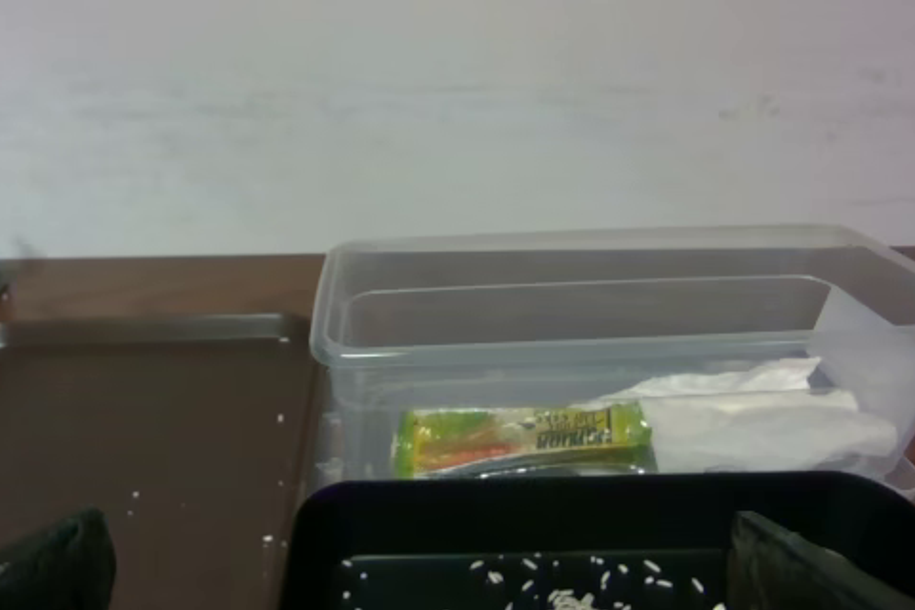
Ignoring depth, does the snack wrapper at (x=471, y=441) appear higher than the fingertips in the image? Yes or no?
Yes.

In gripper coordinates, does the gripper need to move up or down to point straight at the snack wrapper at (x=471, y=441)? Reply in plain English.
To aim directly at the snack wrapper at (x=471, y=441), the end effector must shift, in its own frame, down.

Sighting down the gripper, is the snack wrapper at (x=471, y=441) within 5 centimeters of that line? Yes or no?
No.

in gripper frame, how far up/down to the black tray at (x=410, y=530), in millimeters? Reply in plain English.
The up/down offset of the black tray at (x=410, y=530) from the tool axis, in the tool frame, is 131 millimeters down.

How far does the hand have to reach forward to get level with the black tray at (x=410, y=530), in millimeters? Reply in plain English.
The approach depth from the fingertips to the black tray at (x=410, y=530) is about 156 millimeters.

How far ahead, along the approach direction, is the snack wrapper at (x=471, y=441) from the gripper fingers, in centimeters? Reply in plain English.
The approach-axis offset between the TCP and the snack wrapper at (x=471, y=441) is 20 centimeters.

